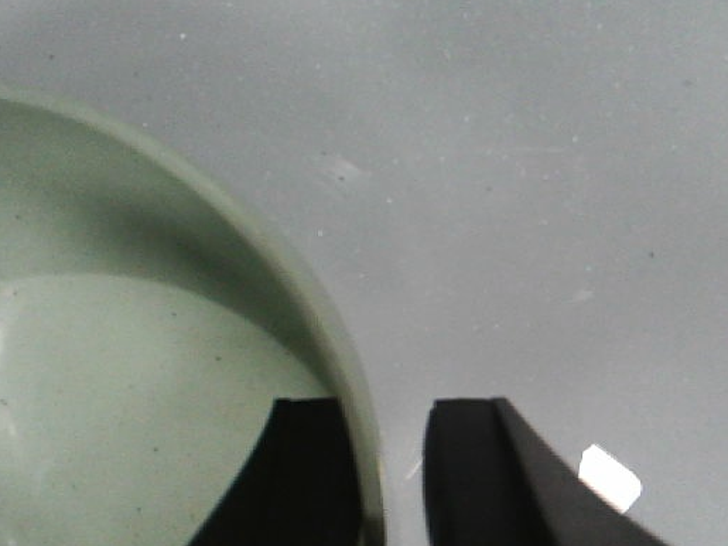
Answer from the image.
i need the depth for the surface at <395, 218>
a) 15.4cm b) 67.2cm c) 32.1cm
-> a
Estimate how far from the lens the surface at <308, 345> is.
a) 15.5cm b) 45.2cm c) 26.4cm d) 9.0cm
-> a
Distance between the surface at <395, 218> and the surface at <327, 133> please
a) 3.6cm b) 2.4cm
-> b
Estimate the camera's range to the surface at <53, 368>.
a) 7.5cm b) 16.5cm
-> b
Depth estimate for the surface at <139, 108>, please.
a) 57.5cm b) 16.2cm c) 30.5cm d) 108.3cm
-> b
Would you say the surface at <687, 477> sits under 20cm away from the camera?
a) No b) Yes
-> b
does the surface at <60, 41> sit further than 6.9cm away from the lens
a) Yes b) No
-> a
